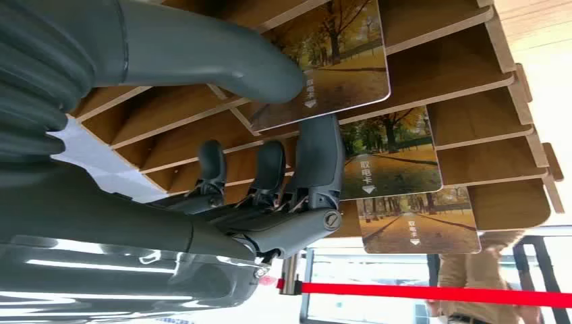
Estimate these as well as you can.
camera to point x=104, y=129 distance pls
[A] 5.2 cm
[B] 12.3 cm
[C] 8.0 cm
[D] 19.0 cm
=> D
